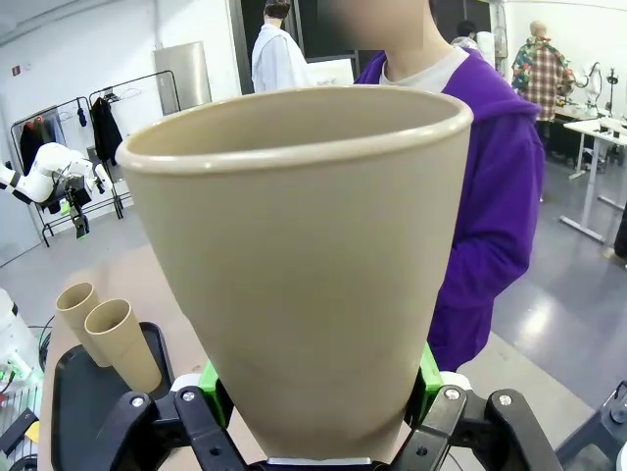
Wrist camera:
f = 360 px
Prompt: Looking at this photo, what's the depth of the spot at pixel (489, 436)? Measure in cm. Just the number.
Response: 8.6

Prompt: Looking at this photo, what's the depth of the spot at pixel (243, 435)? Measure in cm. Just the number.
Response: 46.3

Prompt: Looking at this photo, what's the depth of the spot at pixel (503, 376)? Measure in cm. Just the number.
Response: 150.6

Prompt: Looking at this photo, what's the depth of the spot at pixel (137, 147)? Measure in cm. Just the number.
Response: 7.8

